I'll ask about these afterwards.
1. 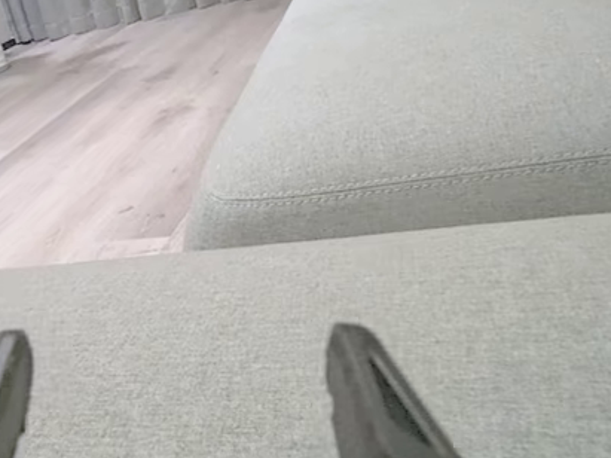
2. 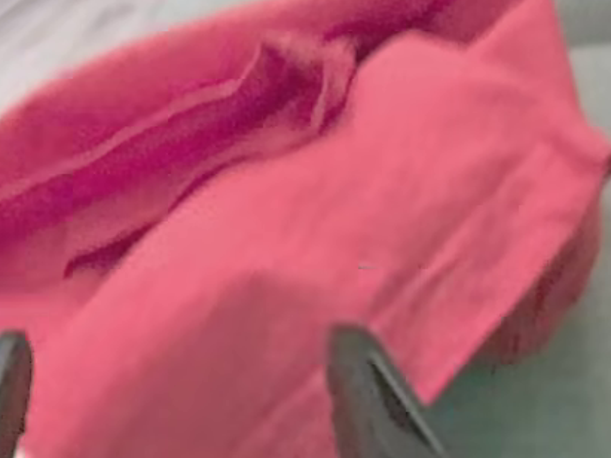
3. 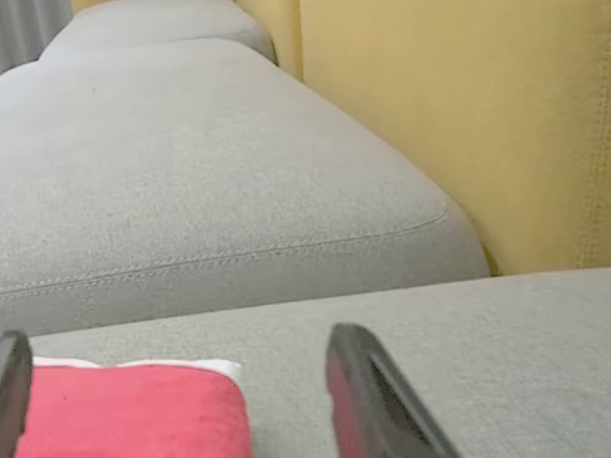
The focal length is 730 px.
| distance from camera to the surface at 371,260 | 24 in. |
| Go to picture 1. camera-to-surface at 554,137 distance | 22 in. |
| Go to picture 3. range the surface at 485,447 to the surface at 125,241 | 15 in. |
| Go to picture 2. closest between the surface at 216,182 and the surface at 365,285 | The surface at 365,285. |
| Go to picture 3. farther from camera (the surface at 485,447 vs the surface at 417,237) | The surface at 417,237. |
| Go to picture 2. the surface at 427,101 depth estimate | 7 in. |
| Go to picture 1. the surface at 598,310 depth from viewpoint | 11 in. |
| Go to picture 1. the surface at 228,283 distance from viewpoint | 14 in. |
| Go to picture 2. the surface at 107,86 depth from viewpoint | 8 in. |
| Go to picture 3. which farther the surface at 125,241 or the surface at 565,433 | The surface at 125,241. |
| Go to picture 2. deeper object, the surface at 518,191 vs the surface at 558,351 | The surface at 558,351. |
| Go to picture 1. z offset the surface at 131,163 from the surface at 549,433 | 59 in. |
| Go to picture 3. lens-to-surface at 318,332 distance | 15 in. |
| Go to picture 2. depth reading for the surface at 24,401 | 4 in. |
